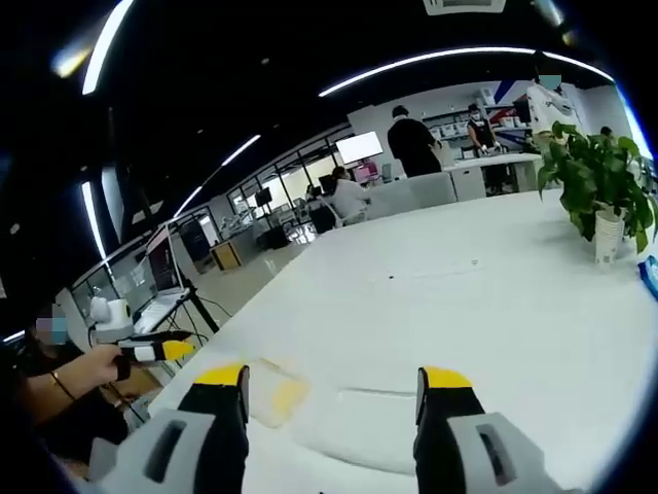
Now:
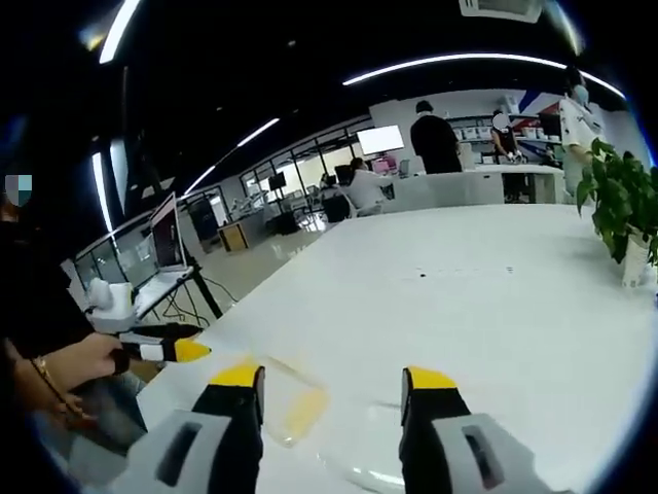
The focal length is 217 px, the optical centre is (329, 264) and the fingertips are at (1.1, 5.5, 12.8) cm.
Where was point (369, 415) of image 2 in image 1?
[347, 399]
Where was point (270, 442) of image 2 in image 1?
[258, 426]
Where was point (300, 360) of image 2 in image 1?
[286, 359]
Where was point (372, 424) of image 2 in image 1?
[350, 406]
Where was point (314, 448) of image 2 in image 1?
[298, 430]
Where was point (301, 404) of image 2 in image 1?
[285, 393]
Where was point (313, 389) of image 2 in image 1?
[295, 381]
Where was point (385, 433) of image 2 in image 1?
[362, 414]
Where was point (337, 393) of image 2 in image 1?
[317, 383]
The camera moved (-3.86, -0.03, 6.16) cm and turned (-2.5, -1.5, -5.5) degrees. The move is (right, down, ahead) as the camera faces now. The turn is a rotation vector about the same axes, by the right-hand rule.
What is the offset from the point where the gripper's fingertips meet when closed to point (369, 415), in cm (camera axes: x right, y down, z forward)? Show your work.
Same point in image 1: (347, 399)
Lens distortion: too large to triangulate
Estimated depth: about 21.0 cm
Right of the camera: about 4.7 cm
Down from the camera: about 17.9 cm
From the fingertips = (right, down, depth) - fingertips = (4.7, 17.9, 21.0) - (1.1, 5.5, 12.8) = (3.6, 12.4, 8.2) cm
Between the fingers? no
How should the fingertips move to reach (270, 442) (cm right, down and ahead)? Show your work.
Same point in image 1: (258, 426)
Lens distortion: too large to triangulate
Estimated depth: about 19.8 cm
Right of the camera: about -7.4 cm
Down from the camera: about 22.3 cm
From the fingertips = (right, down, depth) - fingertips = (-7.4, 22.3, 19.8) - (1.1, 5.5, 12.8) = (-8.5, 16.8, 7.0) cm
Between the fingers? no
